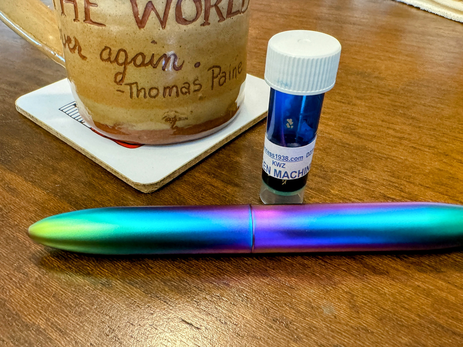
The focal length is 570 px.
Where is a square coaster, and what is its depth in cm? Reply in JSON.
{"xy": [122, 154], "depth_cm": 19.6}
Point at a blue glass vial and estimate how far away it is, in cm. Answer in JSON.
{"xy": [295, 110], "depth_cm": 17.2}
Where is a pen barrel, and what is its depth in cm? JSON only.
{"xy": [370, 227], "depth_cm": 16.3}
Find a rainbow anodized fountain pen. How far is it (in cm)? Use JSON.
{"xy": [265, 228], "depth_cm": 16.2}
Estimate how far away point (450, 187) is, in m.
0.196
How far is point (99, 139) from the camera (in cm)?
20.3
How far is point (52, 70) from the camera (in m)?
0.253
